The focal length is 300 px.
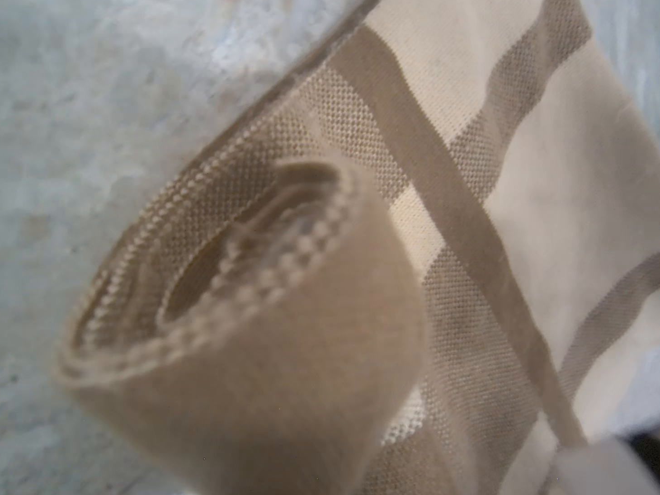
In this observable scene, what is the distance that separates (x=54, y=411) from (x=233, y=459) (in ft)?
0.17

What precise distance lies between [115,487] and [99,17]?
12.2 centimetres

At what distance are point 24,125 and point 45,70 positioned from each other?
1.5 cm

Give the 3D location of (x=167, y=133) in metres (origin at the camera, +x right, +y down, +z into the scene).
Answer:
(-0.049, -0.032, 0.085)

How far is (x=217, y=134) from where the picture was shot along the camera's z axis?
3.68 inches

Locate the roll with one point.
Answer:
[239,351]

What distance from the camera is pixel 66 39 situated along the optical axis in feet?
0.23

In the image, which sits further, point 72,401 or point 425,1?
point 425,1

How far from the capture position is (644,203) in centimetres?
26.1

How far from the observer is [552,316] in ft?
0.67

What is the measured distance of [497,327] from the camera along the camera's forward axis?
0.559ft

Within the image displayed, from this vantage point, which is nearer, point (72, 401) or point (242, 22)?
point (72, 401)

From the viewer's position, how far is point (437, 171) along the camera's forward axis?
14.6 centimetres

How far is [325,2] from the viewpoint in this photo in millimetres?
116

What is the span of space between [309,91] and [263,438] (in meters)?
0.10

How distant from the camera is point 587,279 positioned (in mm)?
230

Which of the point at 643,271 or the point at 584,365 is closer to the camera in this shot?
the point at 584,365

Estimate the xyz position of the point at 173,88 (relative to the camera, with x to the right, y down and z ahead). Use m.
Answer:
(-0.047, -0.045, 0.086)
